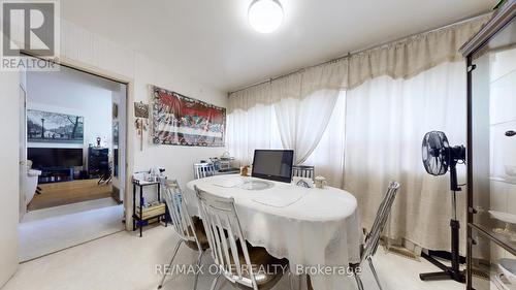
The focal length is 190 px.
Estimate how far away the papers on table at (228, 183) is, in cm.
193.8
